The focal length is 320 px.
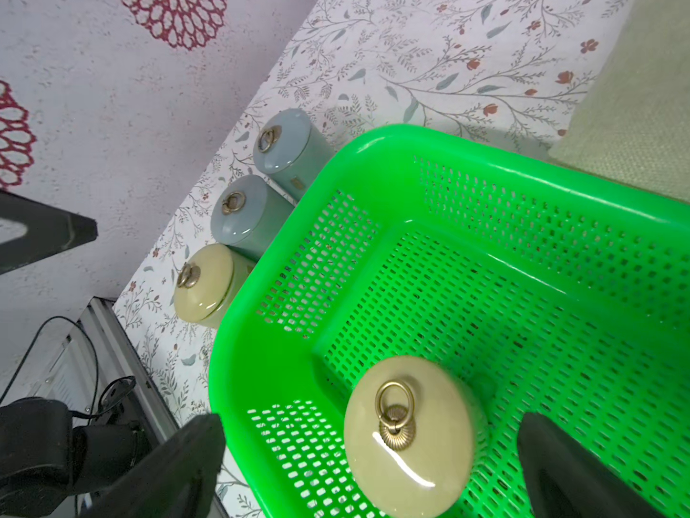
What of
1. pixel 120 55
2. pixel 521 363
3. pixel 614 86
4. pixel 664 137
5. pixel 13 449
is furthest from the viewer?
pixel 120 55

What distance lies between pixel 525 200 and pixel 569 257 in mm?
55

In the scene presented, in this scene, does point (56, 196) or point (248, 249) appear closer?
point (248, 249)

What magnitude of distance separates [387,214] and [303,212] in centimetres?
9.7

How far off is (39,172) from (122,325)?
9.72 inches

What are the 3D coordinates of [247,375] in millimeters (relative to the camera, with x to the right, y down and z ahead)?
(-82, 93, 283)

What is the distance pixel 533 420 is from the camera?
0.284 ft

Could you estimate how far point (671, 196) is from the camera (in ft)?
0.510

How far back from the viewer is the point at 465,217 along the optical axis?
27.8cm

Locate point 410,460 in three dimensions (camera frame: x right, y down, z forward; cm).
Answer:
(3.7, 10.3, 17.6)

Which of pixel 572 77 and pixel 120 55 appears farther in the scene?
pixel 120 55

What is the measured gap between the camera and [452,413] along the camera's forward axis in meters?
0.178

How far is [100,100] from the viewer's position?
53.6 centimetres

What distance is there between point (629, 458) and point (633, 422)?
0.069 ft

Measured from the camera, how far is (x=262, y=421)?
258 mm

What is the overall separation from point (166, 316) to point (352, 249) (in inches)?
13.21

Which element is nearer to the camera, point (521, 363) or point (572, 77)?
point (521, 363)

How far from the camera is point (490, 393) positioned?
25.0 cm

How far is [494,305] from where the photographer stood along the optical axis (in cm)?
27.0

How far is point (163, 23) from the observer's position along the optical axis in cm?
55.2

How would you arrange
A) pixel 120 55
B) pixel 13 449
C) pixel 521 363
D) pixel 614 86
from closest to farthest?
pixel 614 86 → pixel 521 363 → pixel 13 449 → pixel 120 55

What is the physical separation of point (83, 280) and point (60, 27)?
1.220ft

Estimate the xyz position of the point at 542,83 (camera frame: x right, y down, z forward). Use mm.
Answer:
(215, -177, 326)
